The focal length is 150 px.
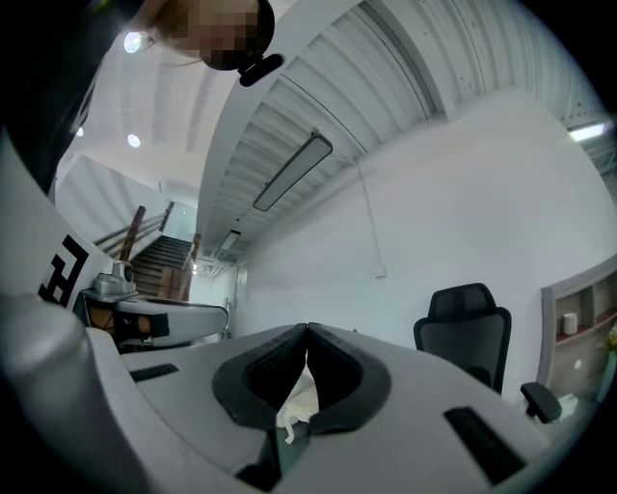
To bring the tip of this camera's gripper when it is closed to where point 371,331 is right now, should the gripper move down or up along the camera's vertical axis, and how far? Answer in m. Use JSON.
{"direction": "down", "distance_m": 0.549}

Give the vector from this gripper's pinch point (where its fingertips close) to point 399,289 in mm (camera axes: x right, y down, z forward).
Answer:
(611, 230, 757)

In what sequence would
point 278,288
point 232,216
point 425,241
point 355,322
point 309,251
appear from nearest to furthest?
point 425,241 < point 355,322 < point 309,251 < point 278,288 < point 232,216

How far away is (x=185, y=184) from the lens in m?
2.439

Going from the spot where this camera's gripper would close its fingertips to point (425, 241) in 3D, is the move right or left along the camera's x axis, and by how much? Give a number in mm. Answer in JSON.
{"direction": "right", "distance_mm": 772}

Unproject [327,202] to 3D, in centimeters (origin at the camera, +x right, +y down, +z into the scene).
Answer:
(22.0, -55.9, 172.6)

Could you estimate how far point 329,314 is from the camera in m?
1.250

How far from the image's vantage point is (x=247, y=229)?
10.215 feet

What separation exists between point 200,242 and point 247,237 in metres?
1.162

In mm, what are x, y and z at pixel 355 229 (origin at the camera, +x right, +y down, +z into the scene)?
(421, -171, 1294)

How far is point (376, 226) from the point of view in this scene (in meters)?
1.129

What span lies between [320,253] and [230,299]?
12.531ft

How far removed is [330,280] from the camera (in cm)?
135.8

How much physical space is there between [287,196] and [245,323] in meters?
2.641

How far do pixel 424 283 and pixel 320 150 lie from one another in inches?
48.26

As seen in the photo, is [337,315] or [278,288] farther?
[278,288]

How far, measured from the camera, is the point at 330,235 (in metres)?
1.523

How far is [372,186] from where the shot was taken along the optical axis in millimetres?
1254

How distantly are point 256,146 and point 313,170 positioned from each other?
28.80 inches

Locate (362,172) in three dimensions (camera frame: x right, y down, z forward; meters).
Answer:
(0.568, -0.801, 1.388)

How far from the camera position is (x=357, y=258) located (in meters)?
1.198

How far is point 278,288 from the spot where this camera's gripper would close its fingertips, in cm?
206.9

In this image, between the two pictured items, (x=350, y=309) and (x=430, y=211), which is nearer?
(x=430, y=211)

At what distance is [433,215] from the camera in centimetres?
79.6

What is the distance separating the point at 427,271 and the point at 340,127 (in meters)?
1.456

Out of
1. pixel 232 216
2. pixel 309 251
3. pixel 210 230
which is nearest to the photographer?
pixel 309 251

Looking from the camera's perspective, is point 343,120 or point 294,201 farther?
point 294,201
